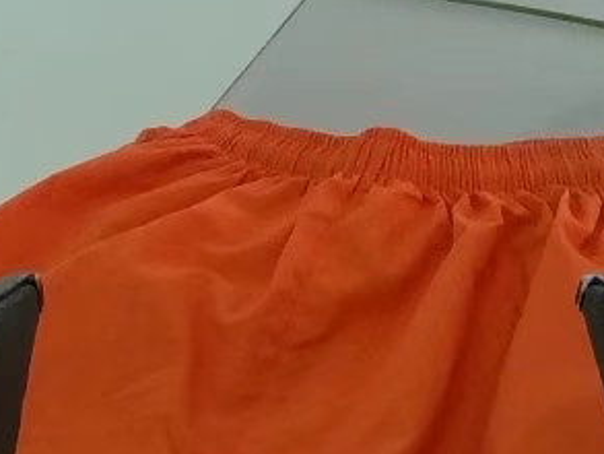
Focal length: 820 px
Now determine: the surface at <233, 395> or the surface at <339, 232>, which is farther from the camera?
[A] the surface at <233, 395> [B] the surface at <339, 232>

[B]

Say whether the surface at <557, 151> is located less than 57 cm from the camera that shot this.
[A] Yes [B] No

[A]

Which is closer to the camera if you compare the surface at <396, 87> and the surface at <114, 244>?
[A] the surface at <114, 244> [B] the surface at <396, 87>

[A]

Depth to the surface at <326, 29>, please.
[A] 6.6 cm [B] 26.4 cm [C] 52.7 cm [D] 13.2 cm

[C]

